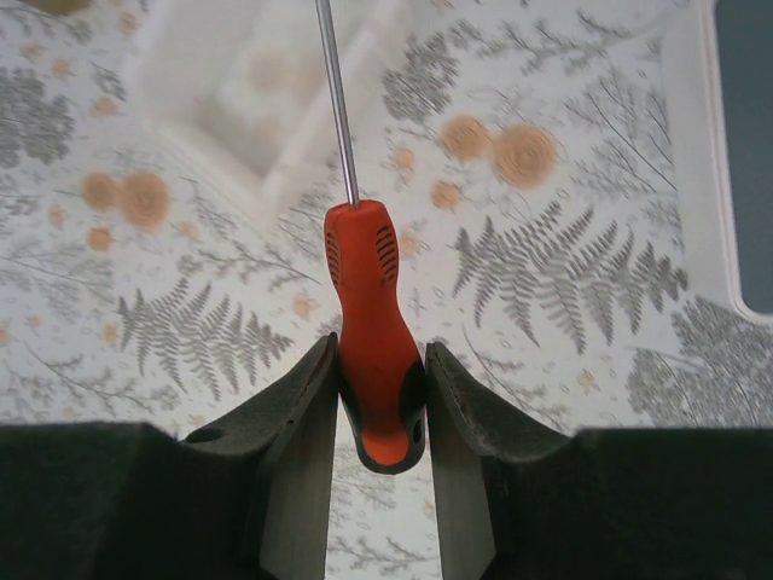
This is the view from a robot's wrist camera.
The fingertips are 0.195 m off the tabletop.
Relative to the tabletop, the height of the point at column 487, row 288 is 0.000 m.
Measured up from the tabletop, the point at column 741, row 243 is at 0.058 m.
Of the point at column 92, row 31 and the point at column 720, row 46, the point at column 720, row 46 is higher.
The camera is 0.335 m above the tabletop.
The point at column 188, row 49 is 0.039 m above the tabletop.
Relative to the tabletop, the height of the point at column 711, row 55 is 0.053 m.
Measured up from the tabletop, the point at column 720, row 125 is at 0.055 m.
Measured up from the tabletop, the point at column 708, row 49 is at 0.052 m.
